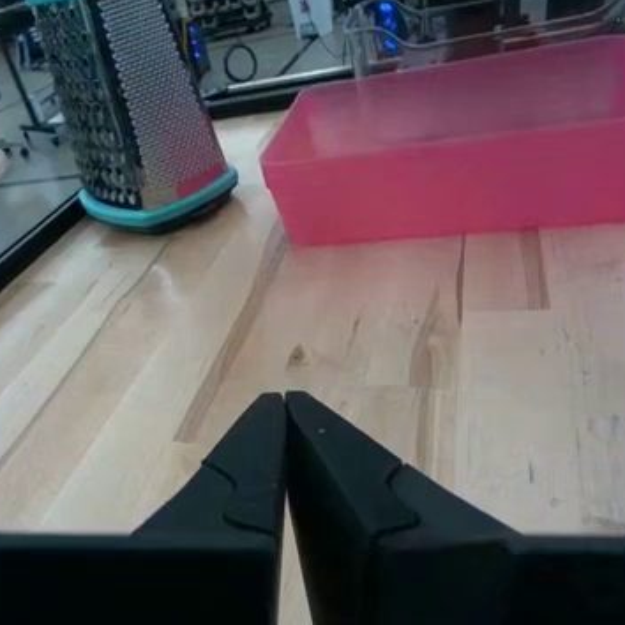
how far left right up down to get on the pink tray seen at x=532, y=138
Right by 0.159 m, up by 0.038 m

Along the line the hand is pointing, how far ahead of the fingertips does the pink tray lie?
0.240 m

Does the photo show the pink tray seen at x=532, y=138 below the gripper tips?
No

